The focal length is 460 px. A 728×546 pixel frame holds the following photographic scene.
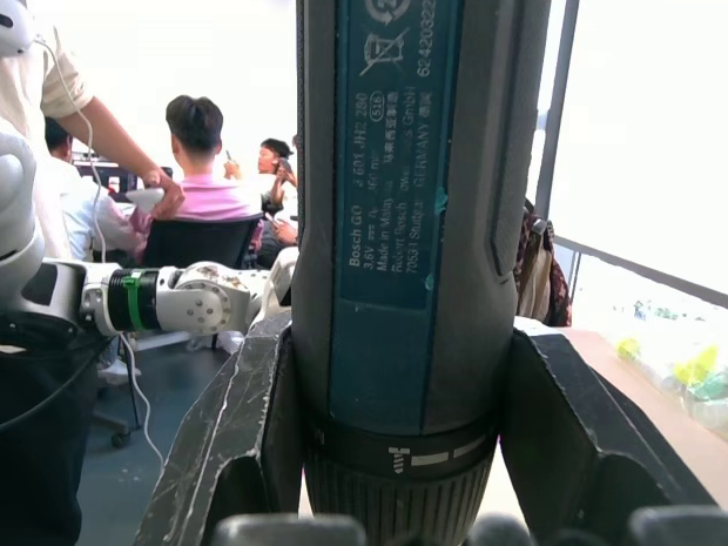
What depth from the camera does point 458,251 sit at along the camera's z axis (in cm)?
6.4

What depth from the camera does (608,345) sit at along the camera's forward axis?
72.0 cm

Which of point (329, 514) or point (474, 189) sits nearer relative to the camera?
point (474, 189)

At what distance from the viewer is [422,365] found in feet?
0.227

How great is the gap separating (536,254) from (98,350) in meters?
0.880

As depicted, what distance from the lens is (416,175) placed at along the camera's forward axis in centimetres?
6.1

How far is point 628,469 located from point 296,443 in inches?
1.91

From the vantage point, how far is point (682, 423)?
495 millimetres

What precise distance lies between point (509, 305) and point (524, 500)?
33 millimetres

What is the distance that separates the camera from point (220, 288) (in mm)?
398

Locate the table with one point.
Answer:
(613, 378)

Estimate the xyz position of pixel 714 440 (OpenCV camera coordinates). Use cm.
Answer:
(35.6, 17.1, 46.5)

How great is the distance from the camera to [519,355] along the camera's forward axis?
0.078 m

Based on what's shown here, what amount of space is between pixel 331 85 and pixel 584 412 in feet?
0.180

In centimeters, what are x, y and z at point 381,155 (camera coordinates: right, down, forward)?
(0.2, -1.5, 6.1)

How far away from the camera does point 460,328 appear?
2.69 inches

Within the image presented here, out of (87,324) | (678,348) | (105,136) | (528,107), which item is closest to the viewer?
(528,107)

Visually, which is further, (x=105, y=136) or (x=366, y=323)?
(x=105, y=136)
